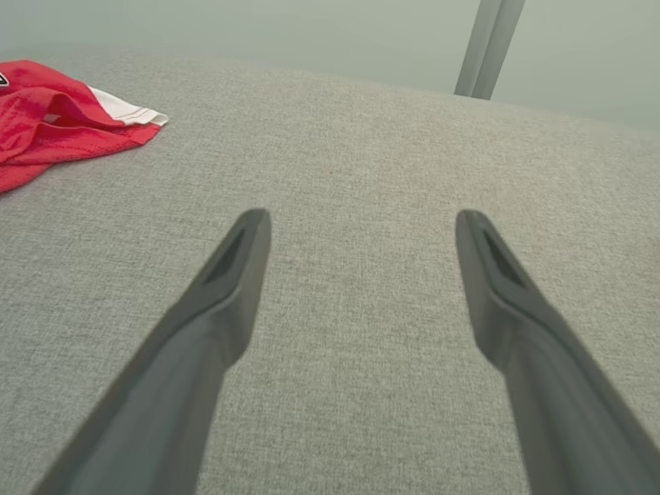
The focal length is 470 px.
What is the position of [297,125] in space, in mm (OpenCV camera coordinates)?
(-23, -88, 327)

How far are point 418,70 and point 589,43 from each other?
10.51 inches

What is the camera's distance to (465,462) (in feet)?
0.57

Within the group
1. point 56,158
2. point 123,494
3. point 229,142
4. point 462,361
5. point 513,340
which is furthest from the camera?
point 229,142

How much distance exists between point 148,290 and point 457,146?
0.769 feet

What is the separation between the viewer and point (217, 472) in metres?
0.16

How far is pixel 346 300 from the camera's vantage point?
0.714ft

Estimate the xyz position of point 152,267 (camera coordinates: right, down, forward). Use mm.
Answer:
(-81, 9, 219)

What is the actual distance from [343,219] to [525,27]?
1.944 feet

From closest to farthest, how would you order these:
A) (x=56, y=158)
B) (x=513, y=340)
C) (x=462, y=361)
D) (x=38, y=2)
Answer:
(x=513, y=340), (x=462, y=361), (x=56, y=158), (x=38, y=2)

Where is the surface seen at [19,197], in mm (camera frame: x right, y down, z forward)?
(-160, -26, 240)

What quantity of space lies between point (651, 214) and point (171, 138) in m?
0.32

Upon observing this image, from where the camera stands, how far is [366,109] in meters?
0.36

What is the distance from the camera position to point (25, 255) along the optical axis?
21.5 cm

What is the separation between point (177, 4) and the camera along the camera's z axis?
642mm

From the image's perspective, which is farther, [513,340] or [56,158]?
[56,158]

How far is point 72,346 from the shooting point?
0.19 meters

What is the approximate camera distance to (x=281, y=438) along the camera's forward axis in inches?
6.84

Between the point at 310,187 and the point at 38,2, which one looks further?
the point at 38,2

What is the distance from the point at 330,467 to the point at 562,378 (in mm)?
119

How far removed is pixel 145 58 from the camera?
387mm

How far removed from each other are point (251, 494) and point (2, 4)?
79.0 centimetres

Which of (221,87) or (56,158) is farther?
(221,87)
